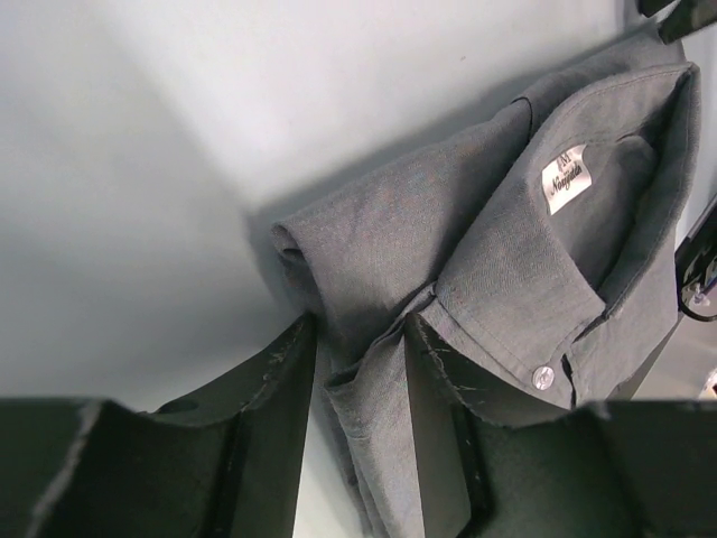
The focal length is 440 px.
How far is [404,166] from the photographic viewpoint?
0.137 metres

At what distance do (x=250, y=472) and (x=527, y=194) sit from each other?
118 millimetres

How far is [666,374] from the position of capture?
1.714 feet

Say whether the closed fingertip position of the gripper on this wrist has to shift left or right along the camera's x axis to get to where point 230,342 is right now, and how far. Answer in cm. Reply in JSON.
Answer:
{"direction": "left", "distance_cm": 3.8}

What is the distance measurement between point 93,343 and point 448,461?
0.089 m

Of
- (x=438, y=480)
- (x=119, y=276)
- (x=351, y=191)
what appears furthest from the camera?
(x=351, y=191)

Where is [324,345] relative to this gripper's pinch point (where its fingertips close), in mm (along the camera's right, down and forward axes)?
(-11, 10, 2)

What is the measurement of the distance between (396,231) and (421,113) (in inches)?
1.83

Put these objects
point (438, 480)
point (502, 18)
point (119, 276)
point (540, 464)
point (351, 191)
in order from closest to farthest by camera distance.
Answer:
point (540, 464), point (438, 480), point (119, 276), point (351, 191), point (502, 18)

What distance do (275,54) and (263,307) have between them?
0.072 meters

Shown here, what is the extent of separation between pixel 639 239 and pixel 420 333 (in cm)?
16.1

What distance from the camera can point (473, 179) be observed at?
15.3cm

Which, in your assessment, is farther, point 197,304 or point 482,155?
point 482,155

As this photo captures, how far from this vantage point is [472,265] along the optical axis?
15.2 centimetres

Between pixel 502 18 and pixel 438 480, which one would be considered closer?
pixel 438 480

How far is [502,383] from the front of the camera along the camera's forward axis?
0.087 meters

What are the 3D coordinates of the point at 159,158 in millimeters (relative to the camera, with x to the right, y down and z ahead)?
(-48, -26, 104)

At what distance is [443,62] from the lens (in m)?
0.153

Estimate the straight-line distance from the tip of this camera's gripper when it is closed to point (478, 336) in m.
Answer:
0.054

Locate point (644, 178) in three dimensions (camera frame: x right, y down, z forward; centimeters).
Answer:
(14.0, -4.4, 21.4)

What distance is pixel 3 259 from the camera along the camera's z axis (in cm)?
9.0

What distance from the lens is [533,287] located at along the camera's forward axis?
0.532ft

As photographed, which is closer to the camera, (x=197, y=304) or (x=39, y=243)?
(x=39, y=243)

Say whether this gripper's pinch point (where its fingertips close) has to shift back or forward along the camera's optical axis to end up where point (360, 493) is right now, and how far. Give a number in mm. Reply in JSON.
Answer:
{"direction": "forward", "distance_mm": 38}

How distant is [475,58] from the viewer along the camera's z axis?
0.163m

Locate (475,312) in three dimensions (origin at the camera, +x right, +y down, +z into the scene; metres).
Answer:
(0.043, 0.017, 0.163)

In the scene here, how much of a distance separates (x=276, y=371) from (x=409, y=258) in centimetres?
6.7
